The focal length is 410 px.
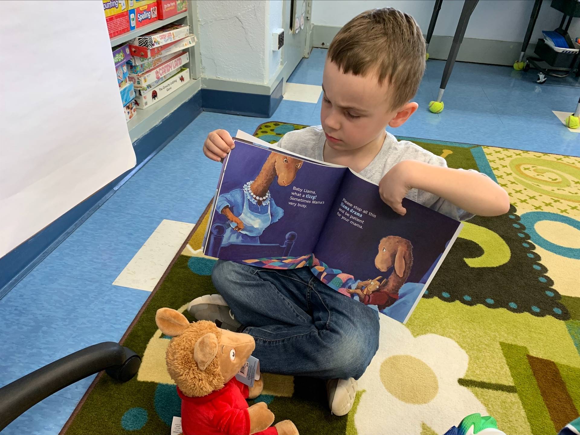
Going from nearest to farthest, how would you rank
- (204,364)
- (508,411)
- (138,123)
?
(204,364)
(508,411)
(138,123)

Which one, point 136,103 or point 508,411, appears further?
point 136,103

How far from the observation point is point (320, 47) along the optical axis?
2.94 metres

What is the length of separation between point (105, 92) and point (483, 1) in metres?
2.93

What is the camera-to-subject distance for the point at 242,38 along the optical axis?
1.59 meters

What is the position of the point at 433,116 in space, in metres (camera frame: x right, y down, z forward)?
(0.68, -0.48, 1.94)

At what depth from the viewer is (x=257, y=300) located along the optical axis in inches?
30.0

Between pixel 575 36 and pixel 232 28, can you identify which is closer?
pixel 232 28

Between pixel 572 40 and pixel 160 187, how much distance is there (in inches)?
105

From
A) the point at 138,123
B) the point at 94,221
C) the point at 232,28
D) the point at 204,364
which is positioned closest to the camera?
the point at 204,364

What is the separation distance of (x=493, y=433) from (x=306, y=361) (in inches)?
11.6

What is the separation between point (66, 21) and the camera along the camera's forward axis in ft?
1.11

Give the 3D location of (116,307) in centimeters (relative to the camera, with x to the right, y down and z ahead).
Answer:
(-36, 19, 85)

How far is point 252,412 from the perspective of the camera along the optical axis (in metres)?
0.59

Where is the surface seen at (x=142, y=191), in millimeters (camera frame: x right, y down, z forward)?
(-445, -77, 1225)

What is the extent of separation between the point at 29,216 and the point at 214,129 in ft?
4.44

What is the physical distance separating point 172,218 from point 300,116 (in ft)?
2.94

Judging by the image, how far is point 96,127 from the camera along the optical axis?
0.41m

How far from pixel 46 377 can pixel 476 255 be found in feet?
3.25

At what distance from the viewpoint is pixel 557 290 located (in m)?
0.98

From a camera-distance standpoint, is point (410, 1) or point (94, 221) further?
point (410, 1)

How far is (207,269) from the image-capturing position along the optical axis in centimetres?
96

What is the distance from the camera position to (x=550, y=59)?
2.41m
